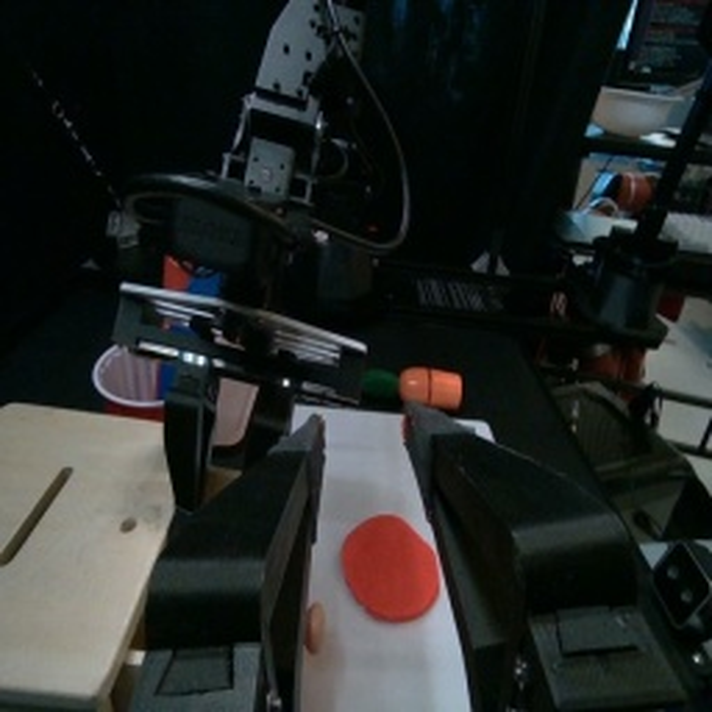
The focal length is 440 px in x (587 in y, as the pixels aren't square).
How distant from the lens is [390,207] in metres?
0.871

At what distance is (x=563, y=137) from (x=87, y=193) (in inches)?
33.94

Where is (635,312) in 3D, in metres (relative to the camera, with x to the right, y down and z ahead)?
(0.468, -0.063, 0.729)

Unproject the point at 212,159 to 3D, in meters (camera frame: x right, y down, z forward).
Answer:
(-0.279, -0.289, 0.824)

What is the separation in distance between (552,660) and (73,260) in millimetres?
831

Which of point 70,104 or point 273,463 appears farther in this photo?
point 70,104

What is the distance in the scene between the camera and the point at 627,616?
0.071 meters

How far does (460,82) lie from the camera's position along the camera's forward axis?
0.812 m

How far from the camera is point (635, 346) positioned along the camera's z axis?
74.3cm

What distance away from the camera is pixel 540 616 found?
71 mm

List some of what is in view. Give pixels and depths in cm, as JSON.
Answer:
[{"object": "dough", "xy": [387, 568], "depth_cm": 35.8}, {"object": "orange toy food", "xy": [421, 385], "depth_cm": 53.1}]

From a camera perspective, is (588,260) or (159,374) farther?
(588,260)

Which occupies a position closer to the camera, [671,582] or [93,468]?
[93,468]

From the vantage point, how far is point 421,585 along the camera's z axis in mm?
350

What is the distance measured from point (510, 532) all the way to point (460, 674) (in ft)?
0.911

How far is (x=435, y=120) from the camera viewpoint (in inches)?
32.81

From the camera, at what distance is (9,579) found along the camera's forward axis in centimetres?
21.1

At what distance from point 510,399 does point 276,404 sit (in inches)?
16.38
